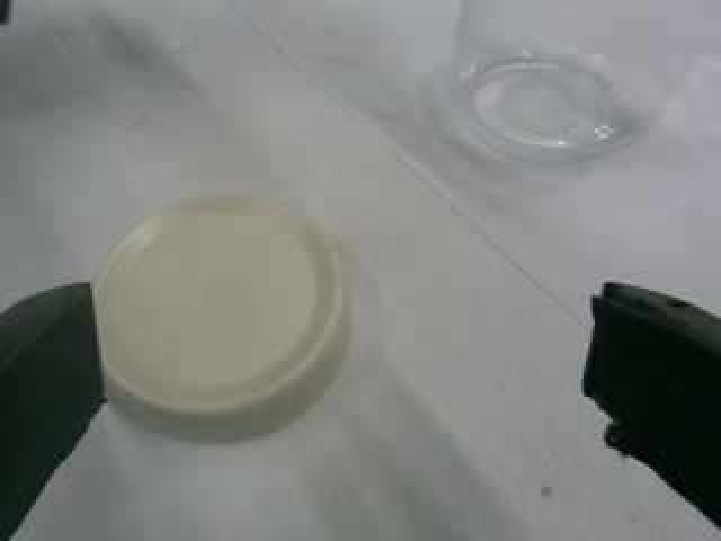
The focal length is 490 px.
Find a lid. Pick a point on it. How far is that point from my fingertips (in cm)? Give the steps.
Where the fingertips would meet: pixel (335, 298), depth ≈ 11.2 cm
Lid: pixel (221, 309), depth ≈ 15.0 cm
Forward = object depth - fingertip depth = 15.0 - 11.2 = 3.8 cm
Right of the fingertips ≈ -3.2 cm
Down from the fingertips ≈ 0.6 cm
Distance = √(forward² + right² + down²) = √(3.8² + (-3.2)² + 0.6²) = 5.0 cm
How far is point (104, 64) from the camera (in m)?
0.26
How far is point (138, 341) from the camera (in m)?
0.14
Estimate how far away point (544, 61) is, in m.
0.24
